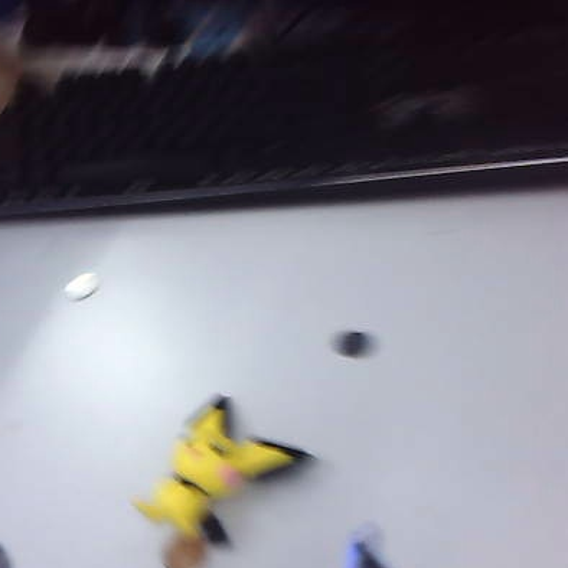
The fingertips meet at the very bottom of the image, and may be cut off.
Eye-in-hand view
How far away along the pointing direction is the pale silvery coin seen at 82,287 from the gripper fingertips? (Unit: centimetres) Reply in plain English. Projected onto the approach axis, the distance from the fingertips to the pale silvery coin seen at 82,287 comes to 30.1 cm.
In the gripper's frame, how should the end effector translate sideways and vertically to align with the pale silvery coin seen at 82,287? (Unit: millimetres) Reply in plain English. In the tool frame, pointing the fingers straight at the pale silvery coin seen at 82,287 calls for a shift of 98 mm left and 135 mm down.
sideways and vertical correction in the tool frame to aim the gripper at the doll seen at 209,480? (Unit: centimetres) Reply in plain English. The sideways and vertical offset from the gripper's axis to the doll seen at 209,480 is 0.7 cm left and 14.3 cm down.
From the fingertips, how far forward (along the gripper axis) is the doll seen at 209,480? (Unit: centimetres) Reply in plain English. Moving straight along its axis, the tool tip reaches the level of the doll seen at 209,480 after 14.5 cm.
